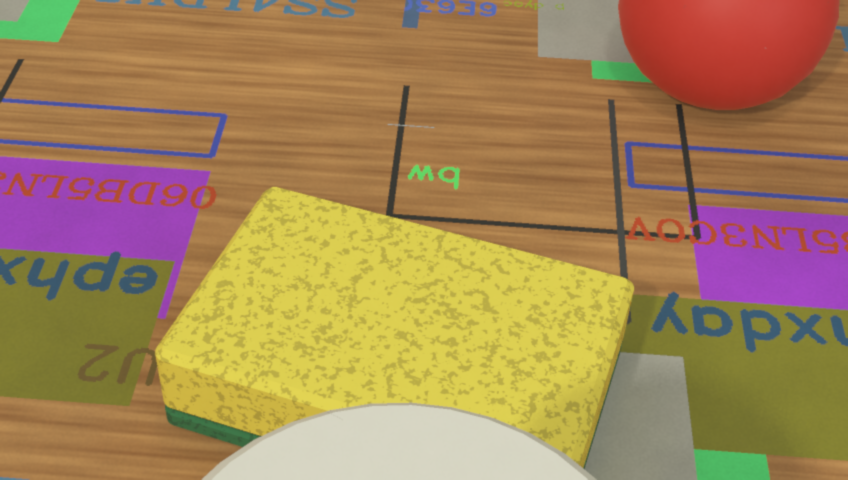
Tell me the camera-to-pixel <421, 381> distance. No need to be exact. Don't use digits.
Twenty-eight centimetres.
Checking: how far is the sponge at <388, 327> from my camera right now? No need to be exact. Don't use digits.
Twenty-nine centimetres.
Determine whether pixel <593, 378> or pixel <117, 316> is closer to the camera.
Pixel <593, 378>.
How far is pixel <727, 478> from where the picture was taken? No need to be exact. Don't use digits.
Thirty centimetres.
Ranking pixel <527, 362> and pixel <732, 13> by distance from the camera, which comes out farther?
Pixel <732, 13>.
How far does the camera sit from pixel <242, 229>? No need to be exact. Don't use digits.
Thirty-two centimetres.
